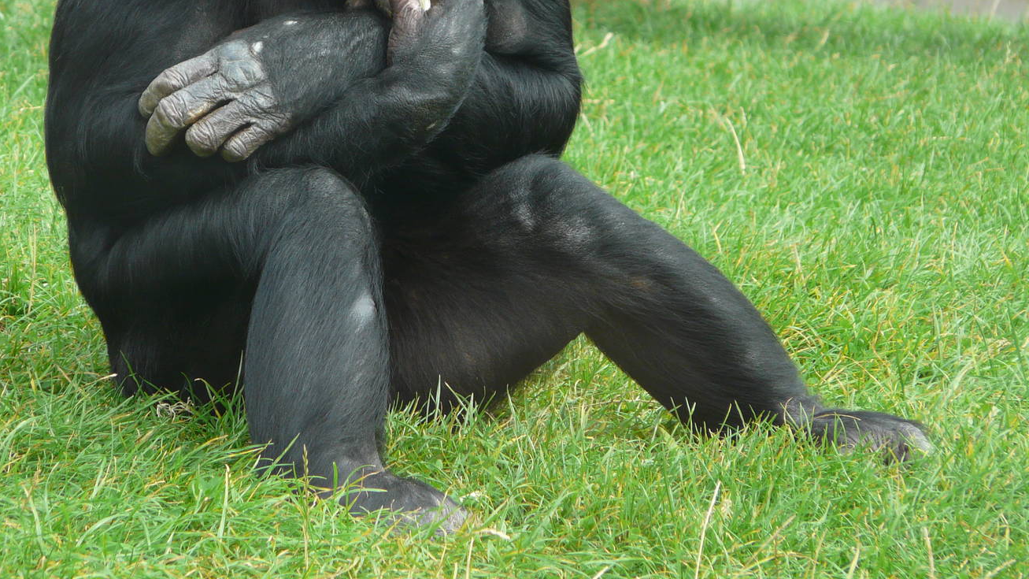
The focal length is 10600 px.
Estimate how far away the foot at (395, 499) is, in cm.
950.0
